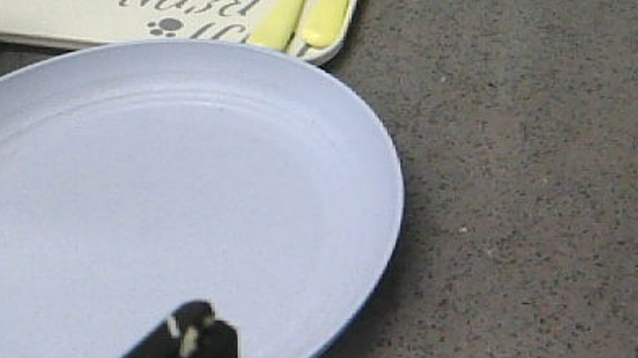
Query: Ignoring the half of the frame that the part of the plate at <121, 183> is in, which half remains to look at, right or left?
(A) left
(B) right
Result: B
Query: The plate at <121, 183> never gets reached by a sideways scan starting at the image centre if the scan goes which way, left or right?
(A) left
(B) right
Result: B
